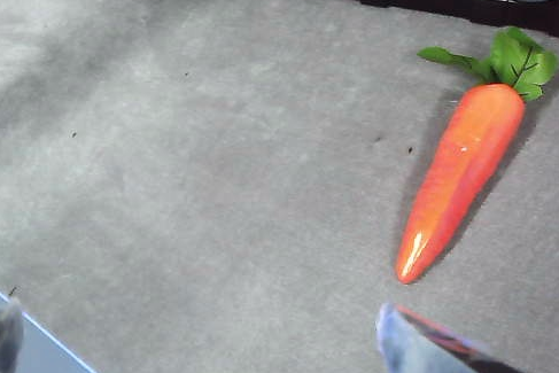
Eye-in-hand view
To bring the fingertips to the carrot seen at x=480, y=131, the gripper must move 17 cm right, 1 cm up and 20 cm forward.
